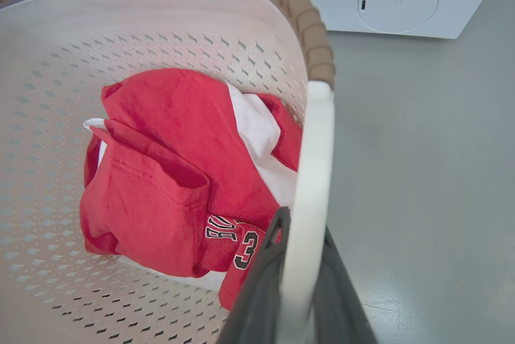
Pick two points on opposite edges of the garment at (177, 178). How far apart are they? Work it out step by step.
Physical size: about 15.7 cm
Endpoints: (142, 265), (218, 81)
Apparent size = sqrt((218 - 142)^2 + (265 - 81)^2) = 199 px
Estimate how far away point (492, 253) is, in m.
0.196
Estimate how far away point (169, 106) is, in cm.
17.9
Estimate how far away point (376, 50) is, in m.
0.226
